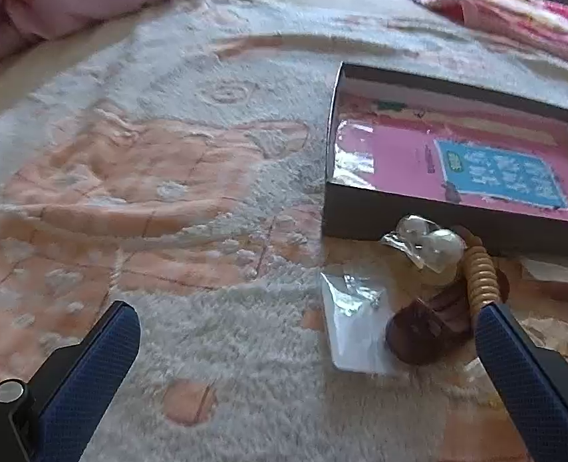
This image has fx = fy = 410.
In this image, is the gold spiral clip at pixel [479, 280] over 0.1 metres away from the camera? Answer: yes
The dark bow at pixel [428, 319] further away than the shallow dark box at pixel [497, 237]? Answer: no
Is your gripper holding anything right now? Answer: No, the gripper is open and doesn't appear to be holding anything.
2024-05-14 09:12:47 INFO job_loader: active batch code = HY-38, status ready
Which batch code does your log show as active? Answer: The active batch code is HY-38.
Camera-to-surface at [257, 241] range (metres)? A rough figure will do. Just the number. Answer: 0.25
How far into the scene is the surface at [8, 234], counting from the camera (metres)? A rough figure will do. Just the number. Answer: 0.23
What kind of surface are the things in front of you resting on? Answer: They are resting on a soft, fuzzy blanket or towel with a pale and orange pattern.
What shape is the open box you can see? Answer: Shallow and rectangular
